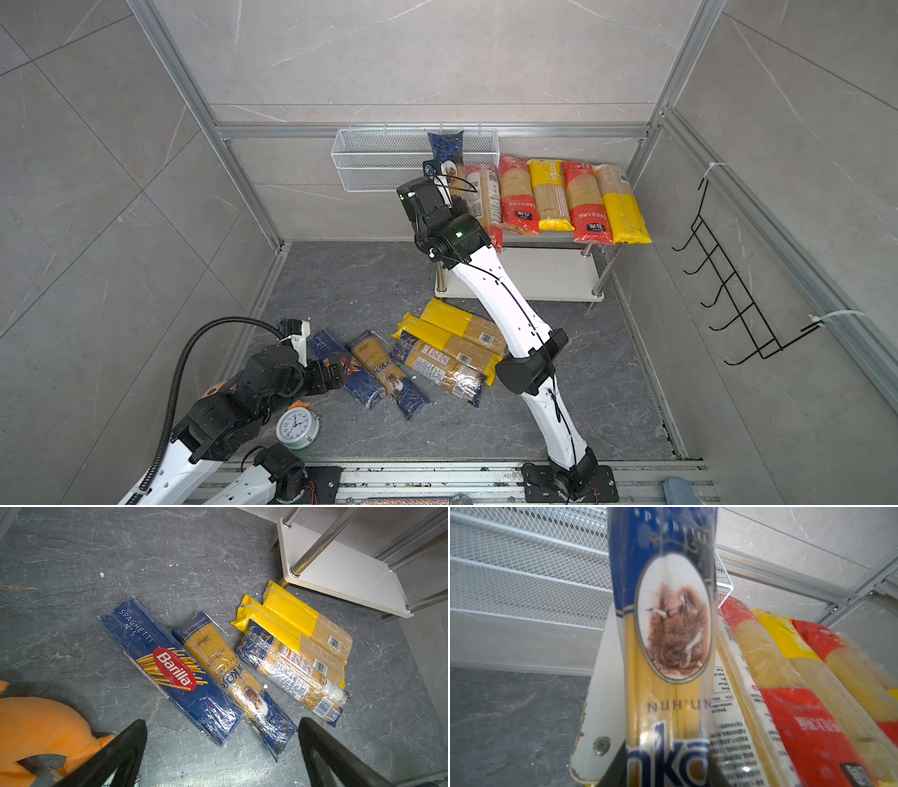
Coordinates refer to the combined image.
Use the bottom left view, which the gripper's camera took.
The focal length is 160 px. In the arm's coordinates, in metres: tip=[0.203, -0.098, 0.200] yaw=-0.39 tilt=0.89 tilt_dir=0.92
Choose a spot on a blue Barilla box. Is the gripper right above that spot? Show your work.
Blue Barilla box: at (169, 667)
Going straight down, the gripper lands at: (189, 717)
Gap right in the image ≈ -0.037 m
Gap up in the image ≈ 0.066 m
Image right, in the arm's axes = (cos(yaw), sin(yaw)) = (cos(-0.39), sin(-0.39)) = (0.925, -0.380)
Image up, in the arm's axes = (-sin(yaw), cos(yaw)) = (0.380, 0.925)
Move = gap right * image right + gap up * image up = -0.037 * (0.925, -0.380) + 0.066 * (0.380, 0.925) = (-0.009, 0.075) m
Target = tip + move = (0.203, -0.098) + (-0.009, 0.075) = (0.194, -0.023) m
Distance to move = sqrt((-0.009)^2 + 0.075^2) = 0.076 m
Lined up (within 0.02 m)? 0.076 >= 0.02, so no
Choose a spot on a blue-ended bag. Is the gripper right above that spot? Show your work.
Blue-ended bag: at (233, 681)
Going straight down, the gripper lands at: (189, 717)
Gap right in the image ≈ 0.072 m
Gap up in the image ≈ 0.052 m
Image right, in the arm's axes = (cos(yaw), sin(yaw)) = (cos(-0.39), sin(-0.39)) = (0.925, -0.380)
Image up, in the arm's axes = (-sin(yaw), cos(yaw)) = (0.380, 0.925)
Move = gap right * image right + gap up * image up = 0.072 * (0.925, -0.380) + 0.052 * (0.380, 0.925) = (0.086, 0.021) m
Target = tip + move = (0.203, -0.098) + (0.086, 0.021) = (0.289, -0.077) m
Distance to move = sqrt(0.086^2 + 0.021^2) = 0.089 m
Lined up (within 0.02 m)? 0.089 >= 0.02, so no
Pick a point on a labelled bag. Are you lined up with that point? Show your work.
Labelled bag: at (290, 674)
Going straight down, the gripper lands at: (189, 717)
Gap right in the image ≈ 0.198 m
Gap up in the image ≈ 0.071 m
Image right, in the arm's axes = (cos(yaw), sin(yaw)) = (cos(-0.39), sin(-0.39)) = (0.925, -0.380)
Image up, in the arm's axes = (-sin(yaw), cos(yaw)) = (0.380, 0.925)
Move = gap right * image right + gap up * image up = 0.198 * (0.925, -0.380) + 0.071 * (0.380, 0.925) = (0.210, -0.010) m
Target = tip + move = (0.203, -0.098) + (0.210, -0.010) = (0.413, -0.108) m
Distance to move = sqrt(0.210^2 + (-0.010)^2) = 0.210 m
Lined up (within 0.02 m)? 0.210 >= 0.02, so no
